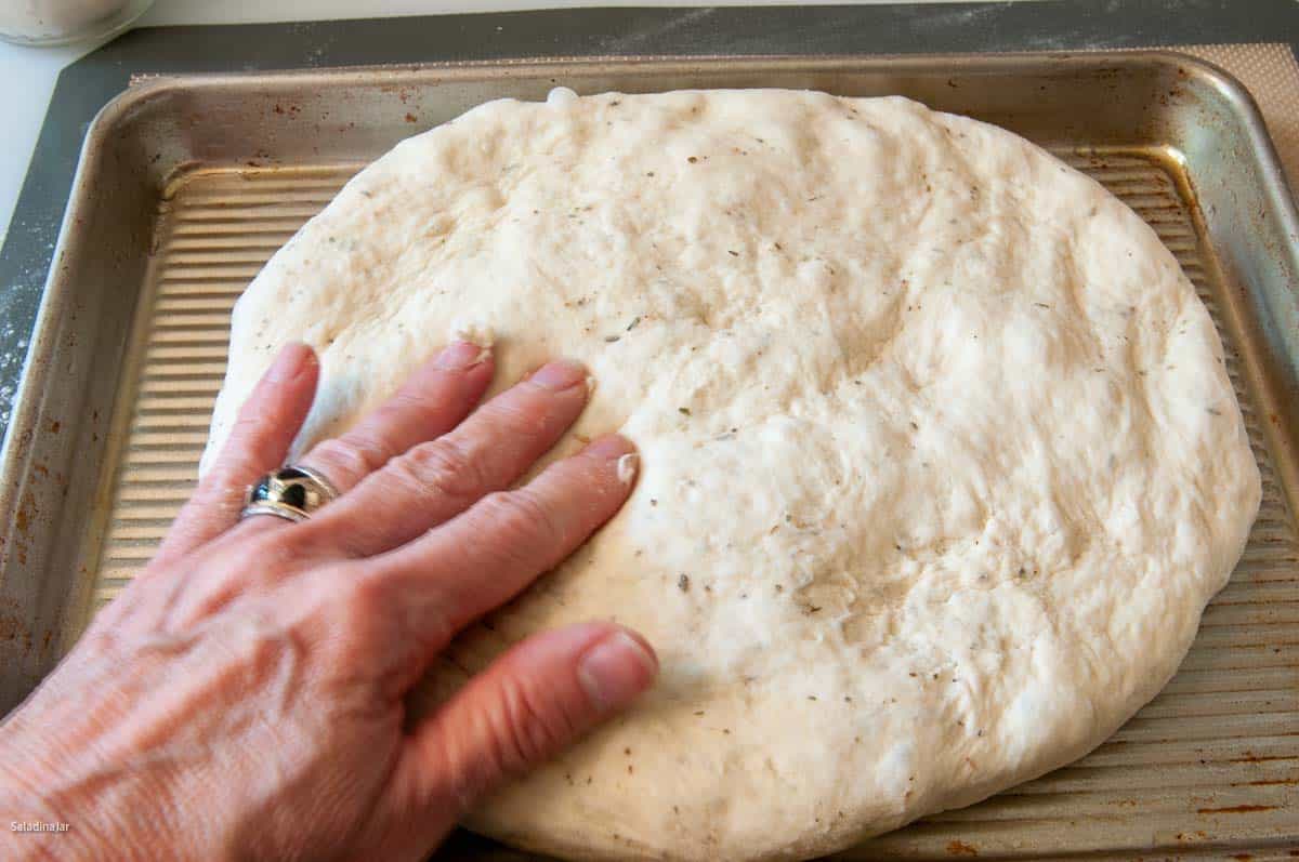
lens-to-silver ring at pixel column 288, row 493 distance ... 33.6 cm
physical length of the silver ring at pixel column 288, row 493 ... 2.1 cm
